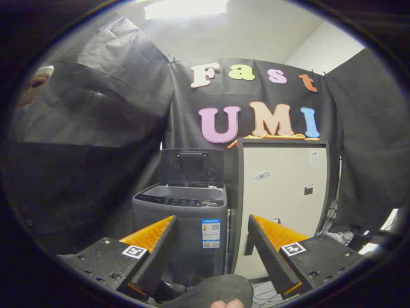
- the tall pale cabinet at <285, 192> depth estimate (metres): 0.411
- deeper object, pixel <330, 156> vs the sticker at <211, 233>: pixel <330, 156>
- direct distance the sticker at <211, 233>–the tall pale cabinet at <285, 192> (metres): 0.312
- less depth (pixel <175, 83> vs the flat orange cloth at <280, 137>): flat orange cloth at <280, 137>
